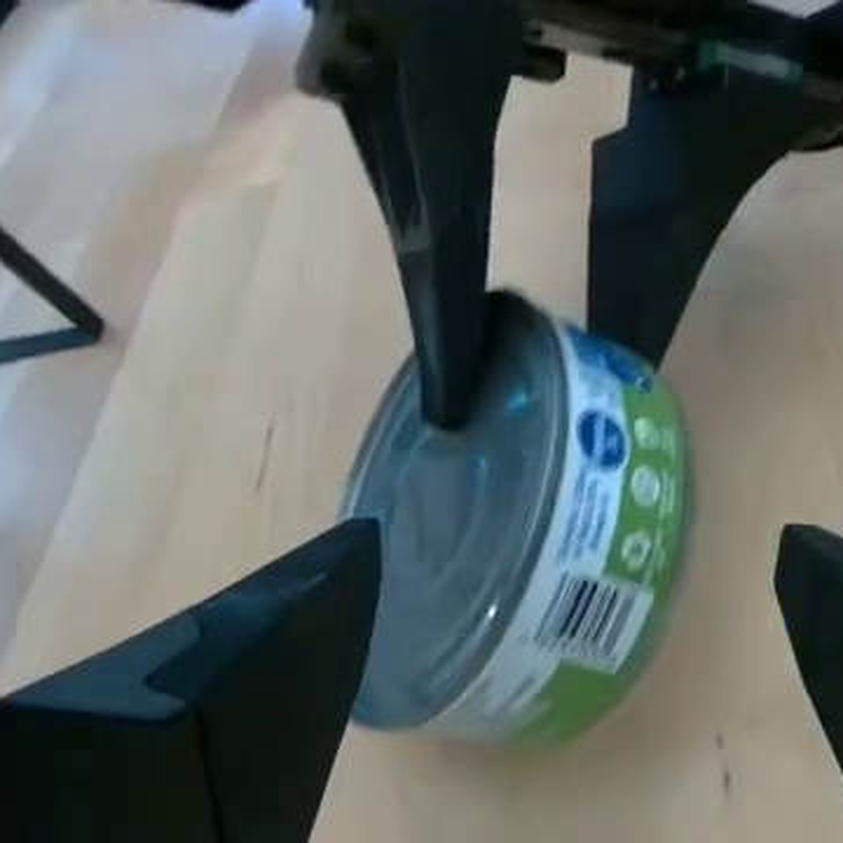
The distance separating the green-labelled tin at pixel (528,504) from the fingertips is 15 millimetres.
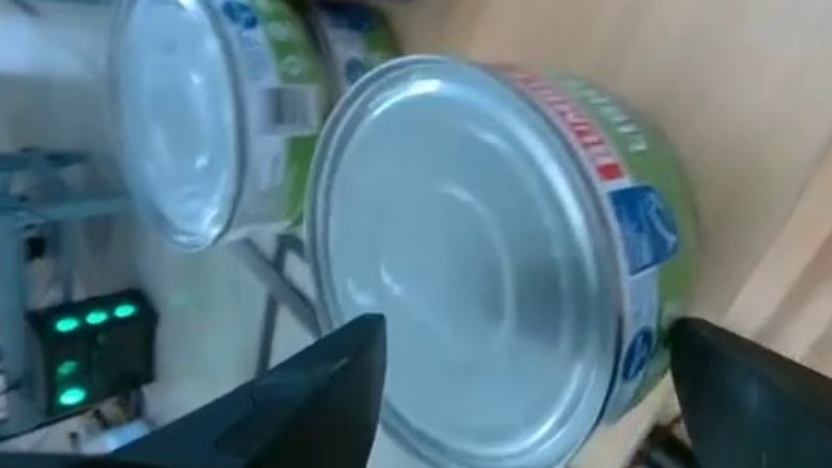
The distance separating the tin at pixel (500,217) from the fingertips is 28 millimetres.
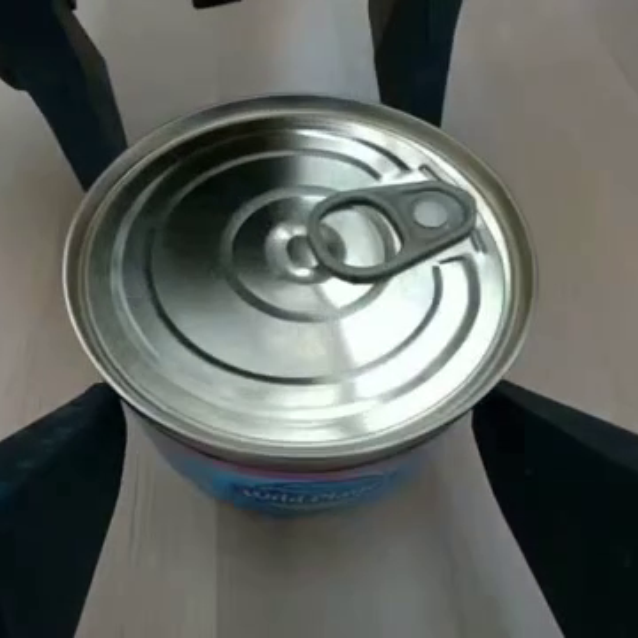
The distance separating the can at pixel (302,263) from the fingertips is 29 millimetres.
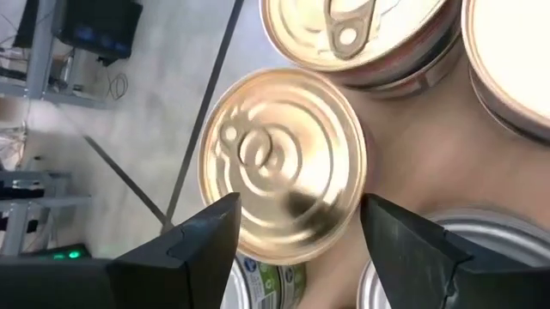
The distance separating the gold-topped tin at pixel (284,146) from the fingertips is 26 millimetres.
